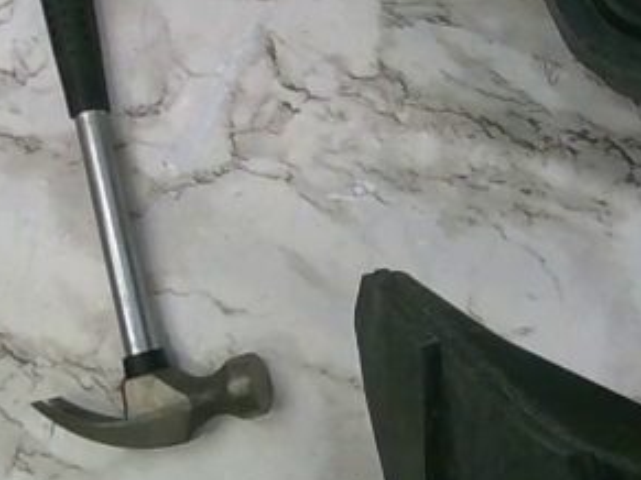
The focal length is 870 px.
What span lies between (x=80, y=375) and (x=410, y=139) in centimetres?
14.2

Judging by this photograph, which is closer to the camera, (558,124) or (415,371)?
(415,371)

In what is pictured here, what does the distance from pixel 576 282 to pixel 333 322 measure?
0.075 m

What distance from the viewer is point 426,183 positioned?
28.4 centimetres

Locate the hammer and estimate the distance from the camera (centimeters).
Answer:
[91,120], 29.7 centimeters

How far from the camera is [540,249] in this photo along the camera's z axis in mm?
276

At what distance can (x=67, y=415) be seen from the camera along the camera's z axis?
0.290 metres

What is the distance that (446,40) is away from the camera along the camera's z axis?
28.5 cm

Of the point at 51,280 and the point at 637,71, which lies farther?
the point at 51,280

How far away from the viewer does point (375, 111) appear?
28.8cm

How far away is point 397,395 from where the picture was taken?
0.133 metres

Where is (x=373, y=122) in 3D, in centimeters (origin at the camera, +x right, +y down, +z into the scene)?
(1.7, -3.9, 28.8)

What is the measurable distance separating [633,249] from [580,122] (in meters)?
0.041

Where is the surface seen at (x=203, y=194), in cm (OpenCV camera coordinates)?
(-4.1, -1.6, 30.0)

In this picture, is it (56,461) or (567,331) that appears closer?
(567,331)

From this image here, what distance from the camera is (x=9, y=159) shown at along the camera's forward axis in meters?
0.318

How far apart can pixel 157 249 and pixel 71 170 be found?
0.046 m

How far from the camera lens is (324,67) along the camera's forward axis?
293 mm
